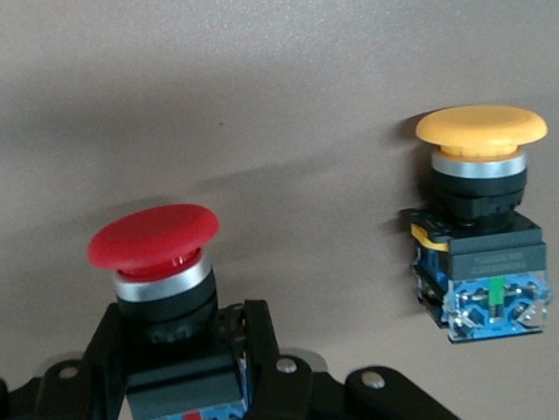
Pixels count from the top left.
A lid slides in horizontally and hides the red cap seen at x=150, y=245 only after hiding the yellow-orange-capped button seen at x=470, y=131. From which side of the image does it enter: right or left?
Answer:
Right
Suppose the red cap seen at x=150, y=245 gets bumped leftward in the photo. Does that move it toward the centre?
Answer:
No
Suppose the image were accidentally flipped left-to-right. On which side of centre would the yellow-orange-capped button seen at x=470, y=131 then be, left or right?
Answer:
Left
